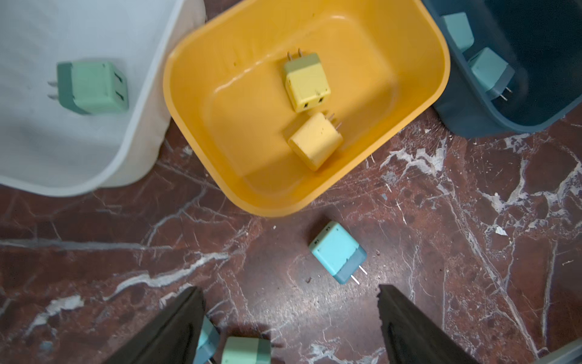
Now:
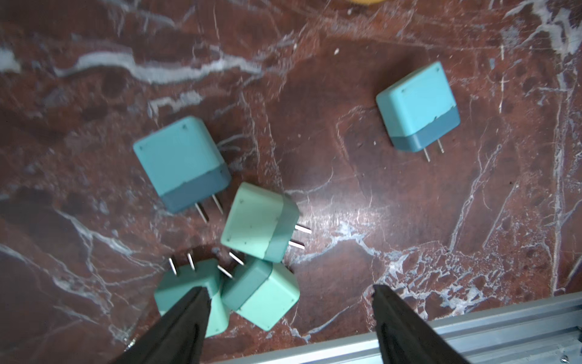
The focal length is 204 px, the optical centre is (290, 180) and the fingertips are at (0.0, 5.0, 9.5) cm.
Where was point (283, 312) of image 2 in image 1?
out of view
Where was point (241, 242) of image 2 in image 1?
out of view
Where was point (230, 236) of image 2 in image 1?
out of view
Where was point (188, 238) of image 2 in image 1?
out of view
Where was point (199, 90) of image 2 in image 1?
[190, 281]
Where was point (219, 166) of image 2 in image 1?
[207, 339]
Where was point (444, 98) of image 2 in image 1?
[348, 245]
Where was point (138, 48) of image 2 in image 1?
[151, 268]
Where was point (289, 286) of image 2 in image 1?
out of view
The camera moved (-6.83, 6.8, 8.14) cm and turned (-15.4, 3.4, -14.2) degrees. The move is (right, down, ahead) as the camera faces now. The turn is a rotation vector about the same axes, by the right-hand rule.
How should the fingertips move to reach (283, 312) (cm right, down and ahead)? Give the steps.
Same point in image 1: out of view, so can't triangulate
Depth ≈ 15.5 cm
Right of the camera ≈ -0.5 cm
Down from the camera ≈ 9.4 cm
Offset = (right, down, depth) − fingertips = (-0.5, 9.4, 15.5) − (0.0, 5.0, 9.5) = (-0.5, 4.4, 6.0) cm
Between the fingers? no
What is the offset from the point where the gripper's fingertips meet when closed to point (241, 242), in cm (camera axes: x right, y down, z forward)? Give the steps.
Same point in image 1: out of view, so can't triangulate
Depth ≈ 13.8 cm
Right of the camera ≈ -3.3 cm
Down from the camera ≈ 3.9 cm
Offset = (right, down, depth) − fingertips = (-3.3, 3.9, 13.8) − (0.0, 5.0, 9.5) = (-3.3, -1.1, 4.3) cm
Between the fingers? no
